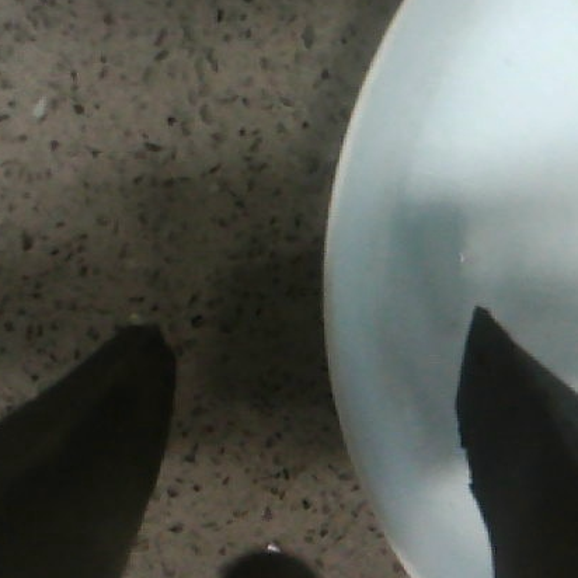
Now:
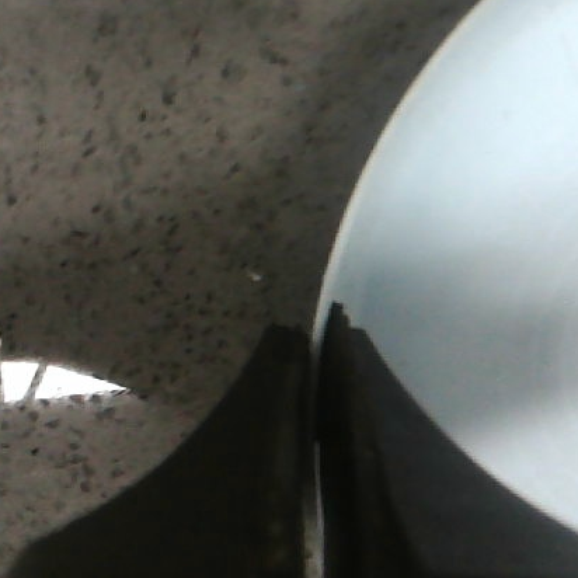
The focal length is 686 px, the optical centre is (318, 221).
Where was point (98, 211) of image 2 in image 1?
[173, 122]
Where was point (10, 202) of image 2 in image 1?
[77, 111]
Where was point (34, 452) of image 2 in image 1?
hidden
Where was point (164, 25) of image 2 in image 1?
out of view
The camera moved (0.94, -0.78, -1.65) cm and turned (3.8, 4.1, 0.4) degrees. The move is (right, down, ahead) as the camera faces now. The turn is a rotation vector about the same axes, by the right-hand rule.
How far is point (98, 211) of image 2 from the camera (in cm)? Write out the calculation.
Match in image 1: (173, 122)
Lens distortion: small
With the camera's turn undone = (173, 122) rotated by (-3.8, -4.1, -0.4) degrees = (122, 168)
Parallax in y = 168 − 211 = -43 px
Pixels from centre = 168 − 221 = -53 px
Depth = (focal length × move down − pixels from centre × move ahead) ÷ parallax = (686 × (-0.78) − (-53) × (-1.65)) ÷ (-43) = (-535.08 − 87.45) ÷ (-43) = -622.53 ÷ (-43) = 14.5 cm
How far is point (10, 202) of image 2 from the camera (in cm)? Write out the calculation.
Match in image 1: (77, 111)
Lens distortion: small
With the camera's turn undone = (77, 111) rotated by (-3.8, -4.1, -0.4) degrees = (22, 157)
Parallax in y = 157 − 202 = -45 px
Pixels from centre = 157 − 221 = -64 px
Depth = (focal length × move down − pixels from centre × move ahead) ÷ parallax = (686 × (-0.78) − (-64) × (-1.65)) ÷ (-45) = (-535.08 − 105.6) ÷ (-45) = -640.68 ÷ (-45) = 14.2 cm
